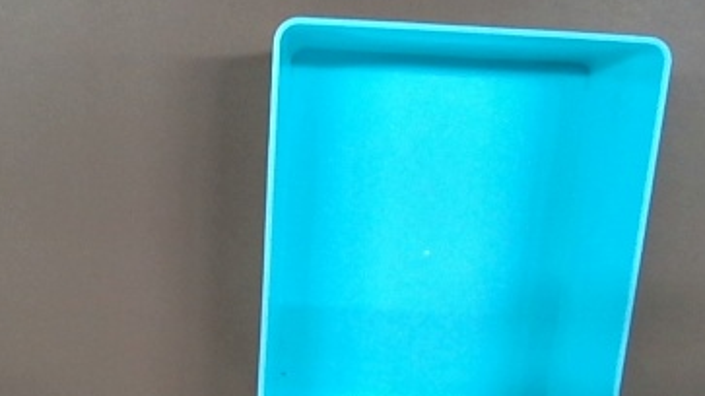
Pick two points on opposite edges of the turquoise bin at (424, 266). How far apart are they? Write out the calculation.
True size ≈ 26.1 cm
Edges: (264, 259), (637, 277)
Apparent size = √((637 − 264)² + (277 − 259)²) = 373 px
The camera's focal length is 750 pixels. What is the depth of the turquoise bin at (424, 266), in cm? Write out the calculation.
Depth = focal length × true size / apparent size = 750 × 26.1 / 373 = 52.5 cm
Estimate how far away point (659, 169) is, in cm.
55.7
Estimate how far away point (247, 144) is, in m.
0.56
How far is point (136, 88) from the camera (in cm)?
54.8
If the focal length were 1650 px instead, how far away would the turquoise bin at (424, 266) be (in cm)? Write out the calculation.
Depth = focal length × true size / apparent size = 1650 × 26.1 / 373 = 115.5 cm
